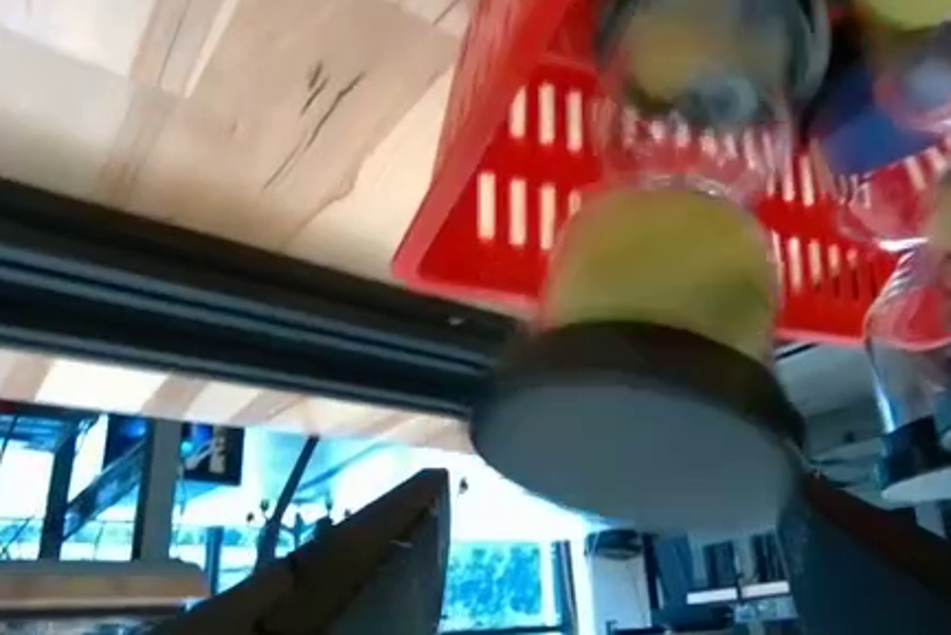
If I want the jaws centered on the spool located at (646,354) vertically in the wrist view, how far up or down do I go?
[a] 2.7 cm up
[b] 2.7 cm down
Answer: [a] 2.7 cm up
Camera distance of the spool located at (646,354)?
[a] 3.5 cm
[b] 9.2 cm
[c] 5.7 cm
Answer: [b] 9.2 cm
